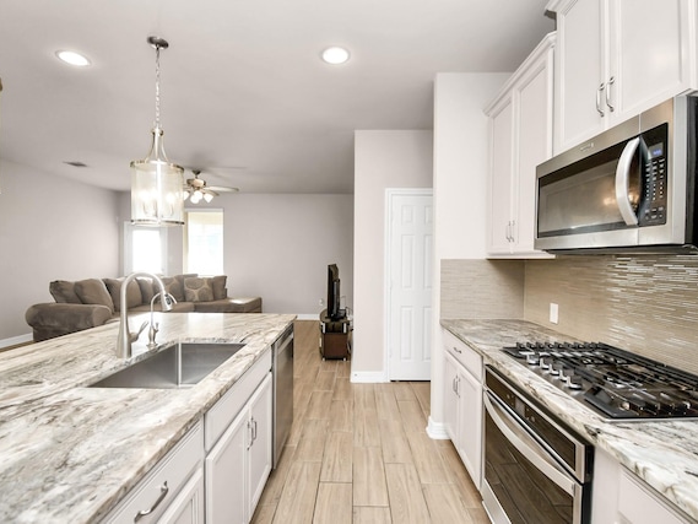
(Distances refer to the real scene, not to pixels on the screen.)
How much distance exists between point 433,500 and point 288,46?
2884 mm

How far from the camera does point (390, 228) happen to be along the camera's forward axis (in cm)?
363

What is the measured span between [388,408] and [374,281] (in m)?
1.27

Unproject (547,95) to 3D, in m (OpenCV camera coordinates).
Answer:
(0.98, -0.83, 1.66)

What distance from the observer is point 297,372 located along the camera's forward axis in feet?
13.0

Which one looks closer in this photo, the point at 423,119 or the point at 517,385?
the point at 517,385

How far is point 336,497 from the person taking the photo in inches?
74.1

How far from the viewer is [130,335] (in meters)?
1.48

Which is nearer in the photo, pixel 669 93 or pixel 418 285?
pixel 669 93

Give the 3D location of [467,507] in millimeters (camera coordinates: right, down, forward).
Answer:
(638, 1315, 1796)

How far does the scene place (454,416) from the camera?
2165mm

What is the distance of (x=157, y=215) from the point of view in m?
2.03

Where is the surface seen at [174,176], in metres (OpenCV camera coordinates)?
(-1.06, -0.52, 2.07)

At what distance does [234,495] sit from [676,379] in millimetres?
1711

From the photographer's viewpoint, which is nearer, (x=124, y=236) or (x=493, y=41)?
(x=493, y=41)

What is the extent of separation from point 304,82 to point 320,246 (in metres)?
4.84

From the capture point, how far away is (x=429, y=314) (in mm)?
3628

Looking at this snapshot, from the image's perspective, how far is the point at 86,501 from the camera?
592 mm

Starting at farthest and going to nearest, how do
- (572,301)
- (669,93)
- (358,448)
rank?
(358,448), (572,301), (669,93)

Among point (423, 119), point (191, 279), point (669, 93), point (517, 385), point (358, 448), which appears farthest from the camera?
point (191, 279)

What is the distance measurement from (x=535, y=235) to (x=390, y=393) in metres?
2.23

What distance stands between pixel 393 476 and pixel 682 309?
5.60 feet

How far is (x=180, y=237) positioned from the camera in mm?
7301
